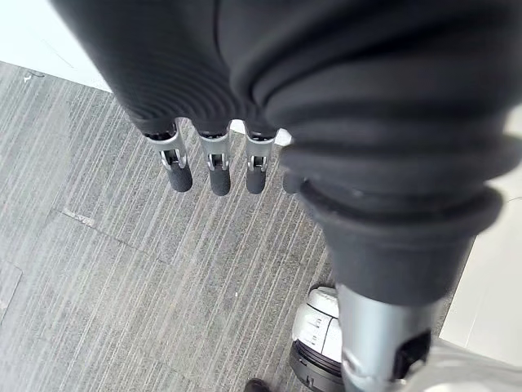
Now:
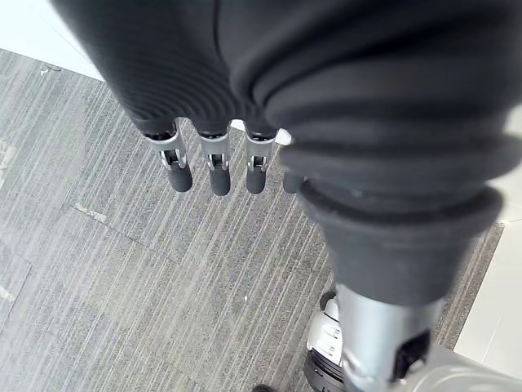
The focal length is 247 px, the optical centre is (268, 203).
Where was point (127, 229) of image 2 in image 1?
[116, 232]
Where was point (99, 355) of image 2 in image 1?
[92, 359]
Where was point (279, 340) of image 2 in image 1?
[270, 334]
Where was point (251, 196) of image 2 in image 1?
[238, 194]
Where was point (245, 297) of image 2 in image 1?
[235, 293]
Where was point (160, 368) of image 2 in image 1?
[154, 368]
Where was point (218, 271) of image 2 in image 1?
[208, 269]
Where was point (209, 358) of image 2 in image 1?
[202, 355]
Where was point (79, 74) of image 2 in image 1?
[63, 79]
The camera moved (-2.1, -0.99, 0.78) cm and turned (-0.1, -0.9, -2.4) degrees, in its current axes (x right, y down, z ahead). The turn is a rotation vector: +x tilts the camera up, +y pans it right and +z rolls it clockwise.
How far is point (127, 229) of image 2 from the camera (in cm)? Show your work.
Match in image 1: (116, 232)
Lens distortion: small
Without the rotation = (116, 232) rotated by (0.1, 0.9, 2.4) degrees = (120, 225)
Parallax in x = 120 - 127 = -7 px, too small to triangulate
Estimated depth ~ 61.3 cm
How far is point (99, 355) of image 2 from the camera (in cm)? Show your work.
Match in image 1: (92, 359)
Lens distortion: small
Without the rotation = (92, 359) rotated by (0.1, 0.9, 2.4) degrees = (92, 349)
Parallax in x = 92 - 99 = -7 px, too small to triangulate
Estimated depth ~ 59.6 cm
